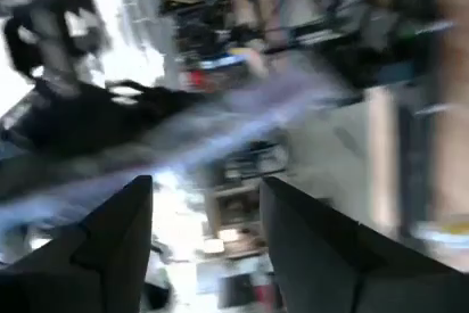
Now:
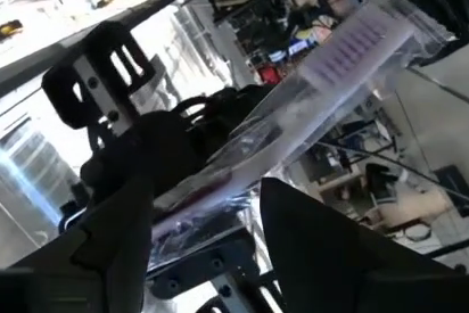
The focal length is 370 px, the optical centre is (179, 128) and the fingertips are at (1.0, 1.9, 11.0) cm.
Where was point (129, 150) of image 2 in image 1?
[67, 114]
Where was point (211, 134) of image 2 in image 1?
[140, 117]
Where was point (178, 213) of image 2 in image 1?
[95, 179]
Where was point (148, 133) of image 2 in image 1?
[89, 104]
